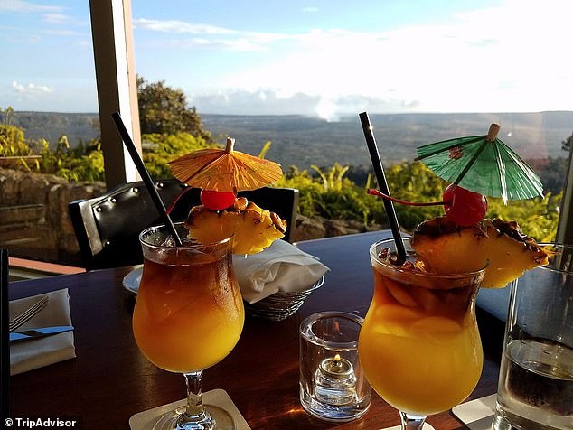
the maraschino cherry at pixel (x=453, y=204) measured length = 8.4 cm
the maraschino cherry at pixel (x=453, y=204) to the green cocktail umbrella at pixel (x=482, y=166) dist = 3.4 cm
the pineapple wedge garnish at pixel (x=477, y=249) length = 9.6 cm
breadth of the black drinking straw at pixel (x=382, y=184) = 0.6 cm
object width the maraschino cherry at pixel (x=453, y=204) = 2.5 cm
